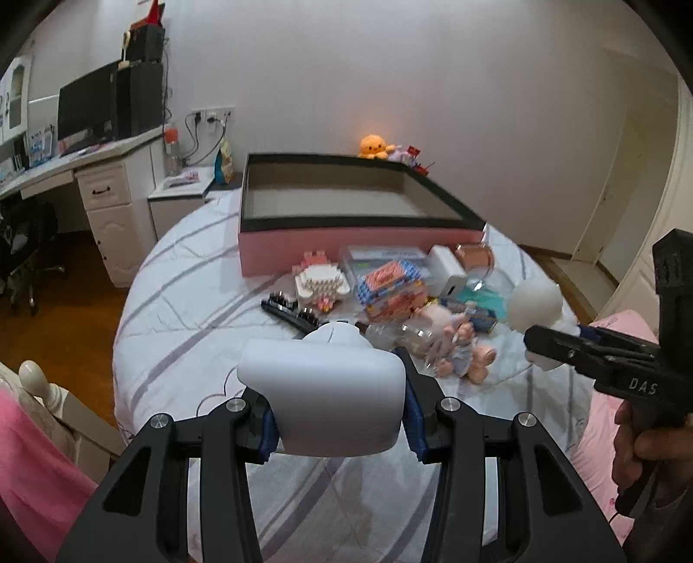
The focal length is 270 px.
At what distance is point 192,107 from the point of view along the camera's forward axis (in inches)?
40.34

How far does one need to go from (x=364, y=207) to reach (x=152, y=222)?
1.17 metres

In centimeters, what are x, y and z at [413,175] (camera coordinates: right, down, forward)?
(12.8, -19.0, 42.3)

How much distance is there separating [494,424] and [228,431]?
0.267 ft

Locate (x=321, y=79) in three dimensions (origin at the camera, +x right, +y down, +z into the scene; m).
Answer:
(-0.096, -1.058, 1.073)

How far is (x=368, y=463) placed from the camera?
129 millimetres

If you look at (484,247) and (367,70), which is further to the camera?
(367,70)

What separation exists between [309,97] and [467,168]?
1.10 metres

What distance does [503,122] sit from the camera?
1.29m

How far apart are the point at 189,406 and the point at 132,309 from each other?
0.12 m

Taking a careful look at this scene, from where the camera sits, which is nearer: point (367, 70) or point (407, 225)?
point (407, 225)

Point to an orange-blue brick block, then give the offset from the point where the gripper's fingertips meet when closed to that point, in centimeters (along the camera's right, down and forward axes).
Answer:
(390, 282), offset (3.5, -3.7, 5.3)

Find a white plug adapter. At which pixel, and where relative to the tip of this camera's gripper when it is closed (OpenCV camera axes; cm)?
(449,273), offset (10.2, -4.6, 10.3)

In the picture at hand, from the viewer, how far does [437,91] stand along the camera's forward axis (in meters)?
1.16

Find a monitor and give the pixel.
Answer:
(87, 108)

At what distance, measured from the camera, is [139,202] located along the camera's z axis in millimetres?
887

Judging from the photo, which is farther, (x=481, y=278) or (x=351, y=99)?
(x=351, y=99)

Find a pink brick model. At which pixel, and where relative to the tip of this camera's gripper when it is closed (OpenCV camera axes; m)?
(323,282), offset (-0.013, -0.037, 0.084)

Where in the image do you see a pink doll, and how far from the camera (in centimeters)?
[464,342], 17.7 centimeters

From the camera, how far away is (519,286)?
15.7 centimetres

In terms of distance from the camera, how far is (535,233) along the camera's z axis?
1.97 meters

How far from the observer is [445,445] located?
0.06m

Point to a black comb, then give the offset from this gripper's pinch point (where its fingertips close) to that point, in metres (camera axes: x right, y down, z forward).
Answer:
(290,310), offset (-0.038, -0.015, 0.073)
